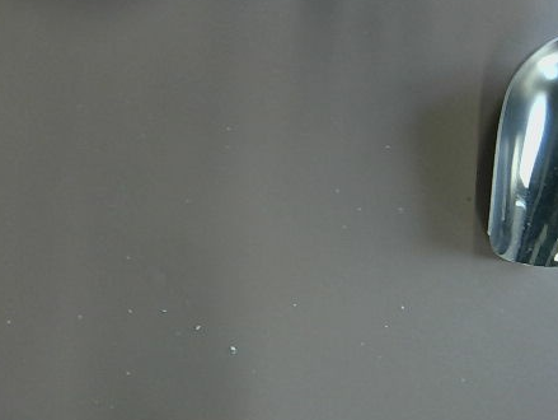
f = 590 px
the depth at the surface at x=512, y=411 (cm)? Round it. 39
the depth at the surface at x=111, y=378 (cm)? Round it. 39
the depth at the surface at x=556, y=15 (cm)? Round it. 39
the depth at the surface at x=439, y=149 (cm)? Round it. 39
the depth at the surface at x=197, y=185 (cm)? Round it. 39
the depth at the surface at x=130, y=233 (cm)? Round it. 39
